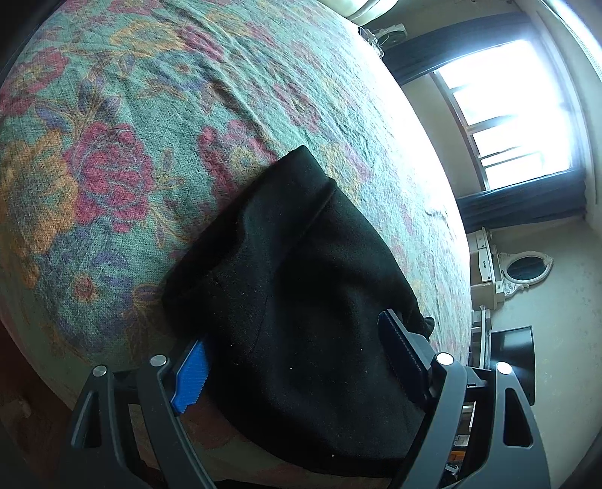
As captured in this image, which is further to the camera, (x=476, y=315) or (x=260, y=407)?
(x=476, y=315)

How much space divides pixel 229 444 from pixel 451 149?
11.789ft

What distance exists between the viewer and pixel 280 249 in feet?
0.487

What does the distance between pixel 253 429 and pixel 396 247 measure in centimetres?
30.2

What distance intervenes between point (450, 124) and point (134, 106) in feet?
11.478

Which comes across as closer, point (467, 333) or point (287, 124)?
point (287, 124)

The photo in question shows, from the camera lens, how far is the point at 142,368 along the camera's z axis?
2.37 inches

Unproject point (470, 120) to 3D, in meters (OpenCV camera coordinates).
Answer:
(2.379, -1.852, 2.188)

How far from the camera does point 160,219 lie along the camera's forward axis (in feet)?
0.359

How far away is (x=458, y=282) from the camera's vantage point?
79.1cm

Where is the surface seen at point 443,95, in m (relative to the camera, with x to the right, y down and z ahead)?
(1.898, -2.091, 2.098)

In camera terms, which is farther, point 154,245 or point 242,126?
point 242,126

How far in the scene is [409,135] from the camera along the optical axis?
2.204 feet

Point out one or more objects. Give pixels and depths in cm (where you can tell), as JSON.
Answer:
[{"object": "oval mirror", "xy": [527, 269]}, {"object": "bright window", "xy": [516, 113]}, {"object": "dark screen", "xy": [516, 357]}, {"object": "floral bedspread", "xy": [132, 132], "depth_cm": 9.6}]

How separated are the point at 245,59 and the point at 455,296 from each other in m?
0.886

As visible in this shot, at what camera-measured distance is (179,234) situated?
0.116 m

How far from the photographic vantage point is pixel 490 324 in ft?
6.076

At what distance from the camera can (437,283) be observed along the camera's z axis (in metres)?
0.502
